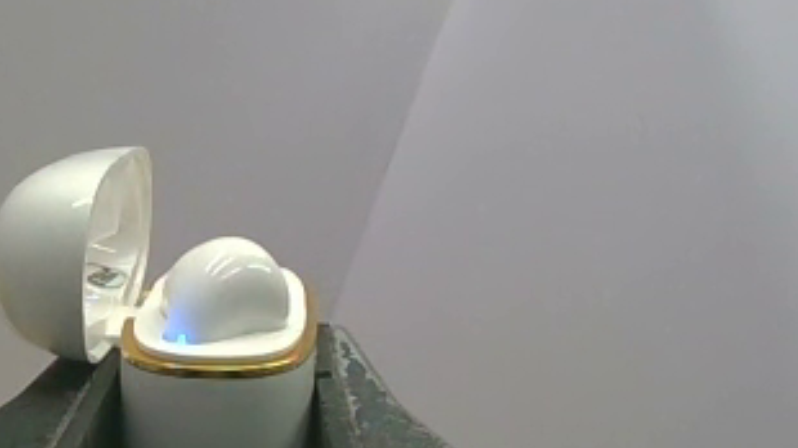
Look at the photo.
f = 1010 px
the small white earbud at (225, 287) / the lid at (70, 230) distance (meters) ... 0.02
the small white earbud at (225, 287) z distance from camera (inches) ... 5
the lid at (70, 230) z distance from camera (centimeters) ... 11
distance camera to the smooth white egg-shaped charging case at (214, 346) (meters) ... 0.11
